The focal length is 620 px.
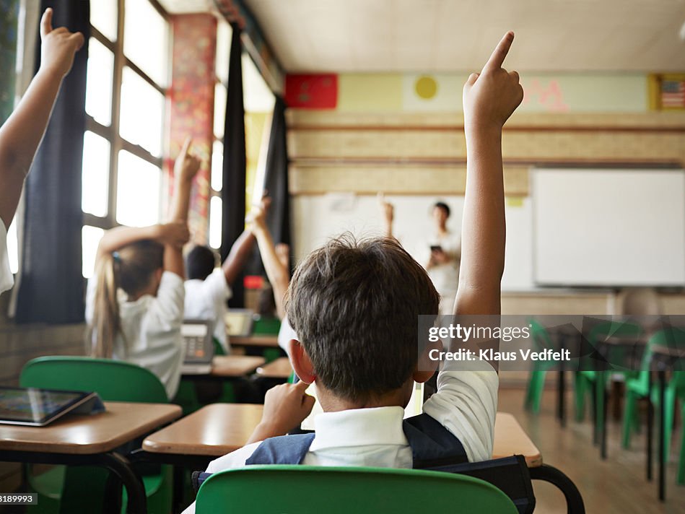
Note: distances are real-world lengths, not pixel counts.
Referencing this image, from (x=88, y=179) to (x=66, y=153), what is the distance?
83 centimetres

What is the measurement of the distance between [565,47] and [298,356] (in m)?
5.08

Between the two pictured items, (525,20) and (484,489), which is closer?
(484,489)

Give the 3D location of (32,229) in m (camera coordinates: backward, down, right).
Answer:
(-2.41, -0.10, -1.20)

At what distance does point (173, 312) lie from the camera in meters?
2.09

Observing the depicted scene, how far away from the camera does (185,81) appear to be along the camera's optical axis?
14.9 feet

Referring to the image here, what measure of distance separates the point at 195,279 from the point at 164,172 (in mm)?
1457

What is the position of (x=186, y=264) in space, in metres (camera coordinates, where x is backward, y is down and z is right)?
(-3.32, 0.04, -0.83)

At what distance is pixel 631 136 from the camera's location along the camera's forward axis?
20.5ft

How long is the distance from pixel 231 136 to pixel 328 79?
209 centimetres

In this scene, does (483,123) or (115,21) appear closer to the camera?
(483,123)

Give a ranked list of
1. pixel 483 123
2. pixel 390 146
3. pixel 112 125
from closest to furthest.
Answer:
pixel 483 123, pixel 112 125, pixel 390 146

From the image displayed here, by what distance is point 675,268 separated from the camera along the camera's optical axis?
611cm

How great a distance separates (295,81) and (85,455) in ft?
18.7

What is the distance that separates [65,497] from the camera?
5.23ft

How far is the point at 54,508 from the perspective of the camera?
1.60 meters

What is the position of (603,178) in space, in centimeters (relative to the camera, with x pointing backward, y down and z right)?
(-623, -79, 262)

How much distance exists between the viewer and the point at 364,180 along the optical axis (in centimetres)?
639

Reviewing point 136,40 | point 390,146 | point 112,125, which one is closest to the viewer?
point 112,125

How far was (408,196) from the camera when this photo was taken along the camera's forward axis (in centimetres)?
633

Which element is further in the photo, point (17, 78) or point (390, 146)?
point (390, 146)

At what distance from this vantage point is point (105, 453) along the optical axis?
1179mm

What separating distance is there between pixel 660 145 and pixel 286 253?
393cm
